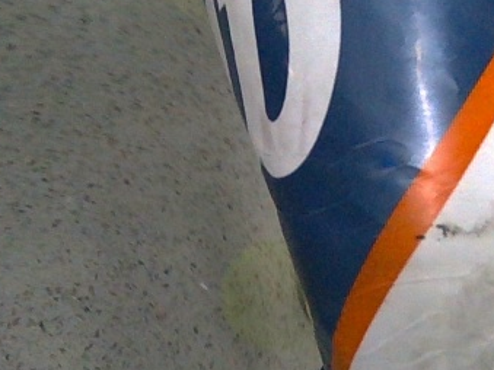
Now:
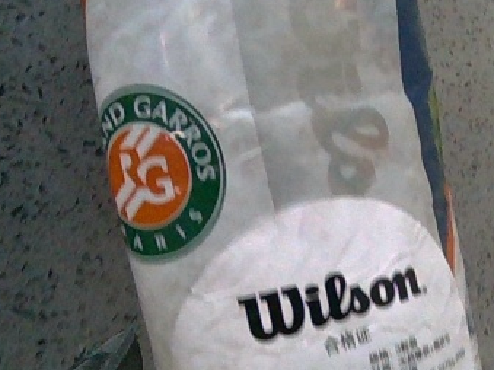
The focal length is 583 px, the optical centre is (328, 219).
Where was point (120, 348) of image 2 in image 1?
on the gripper
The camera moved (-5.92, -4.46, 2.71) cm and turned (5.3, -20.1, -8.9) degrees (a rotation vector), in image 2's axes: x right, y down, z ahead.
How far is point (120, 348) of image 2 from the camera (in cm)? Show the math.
In image 1: it moves with the camera, so can't triangulate
Depth by eye ≈ 9.4 cm
